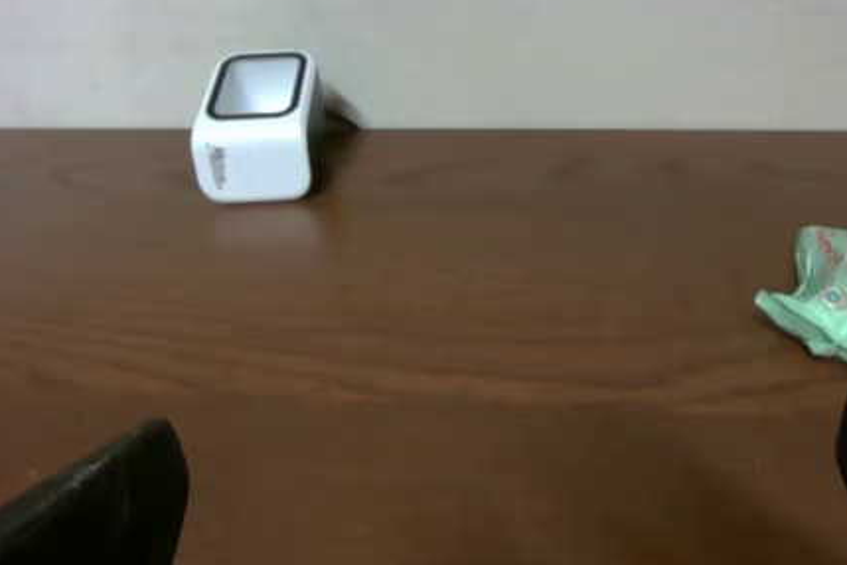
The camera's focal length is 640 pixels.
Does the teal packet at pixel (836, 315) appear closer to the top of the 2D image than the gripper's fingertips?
Yes.
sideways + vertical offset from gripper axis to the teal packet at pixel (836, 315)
The gripper should go 17.7 centimetres right and 10.9 centimetres down.
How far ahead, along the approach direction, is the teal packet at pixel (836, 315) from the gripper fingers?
Roughly 21.2 centimetres.
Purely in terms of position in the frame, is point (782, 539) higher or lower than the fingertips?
In the frame, point (782, 539) appears lower than the fingertips.
